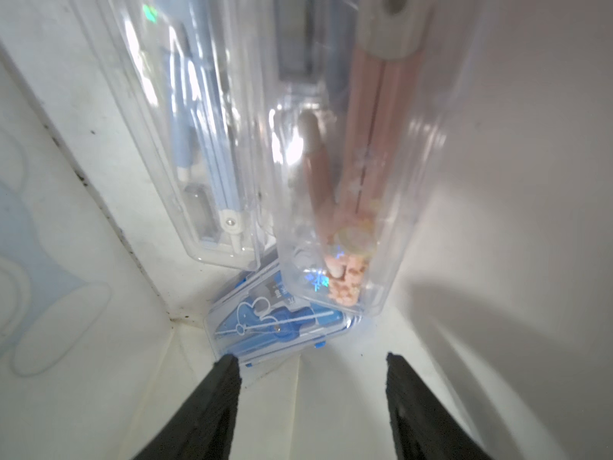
> Depth to point <215, 423>, please.
7.7 centimeters
> I'm trying to tell which is farther from the camera, point <399, 375> or point <188, 433>.
Point <399, 375>
> How far is point <210, 431> from me, looking through this camera?
7.3 centimeters
